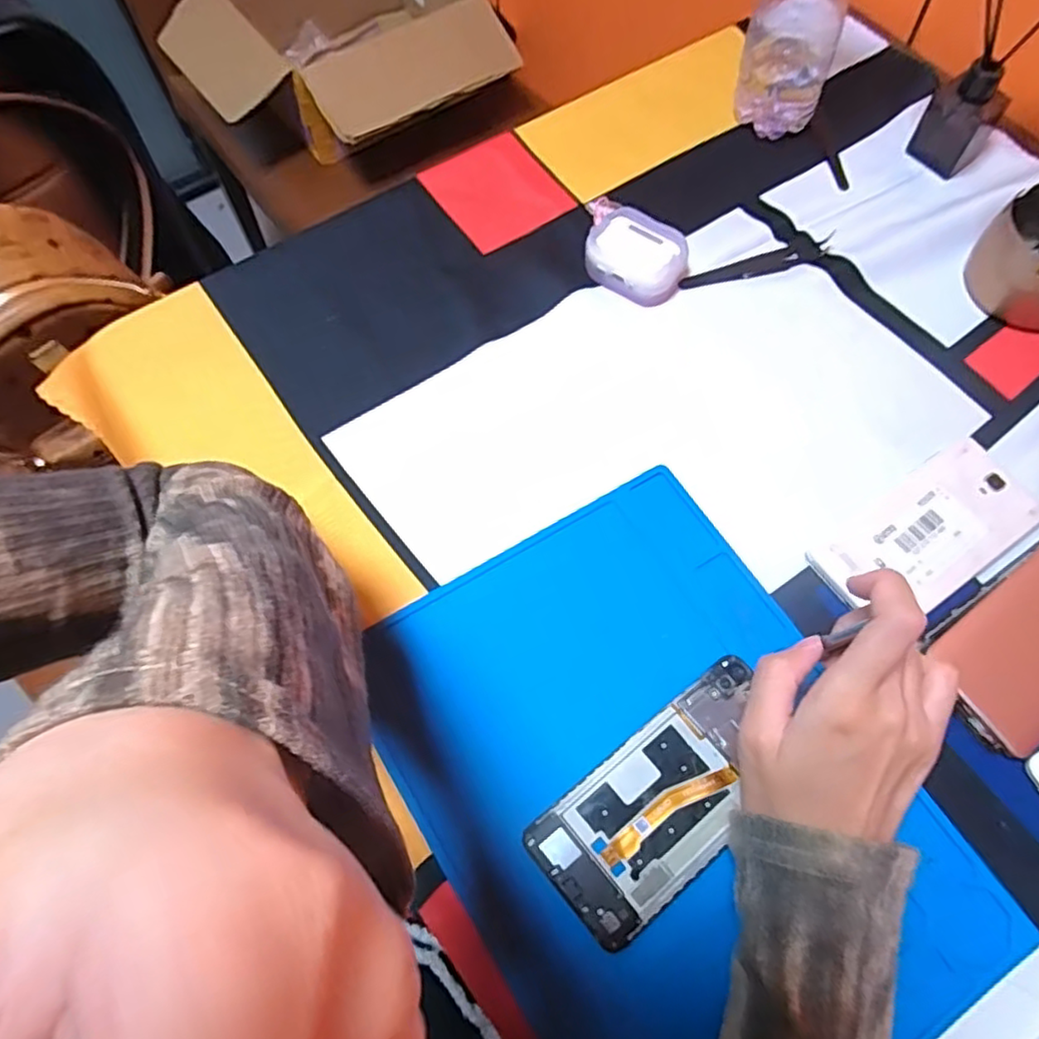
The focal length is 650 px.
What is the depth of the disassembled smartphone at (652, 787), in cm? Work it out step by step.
Opposite edges: (535, 861), (752, 671)
Physical size across the line of sight ≈ 14.7 cm
Apparent size = √((752 − 535)² + (861 − 671)²) = 288 px
Distance = focal length × physical size / apparent size = 650 × 14.7 / 288 = 33.2 cm
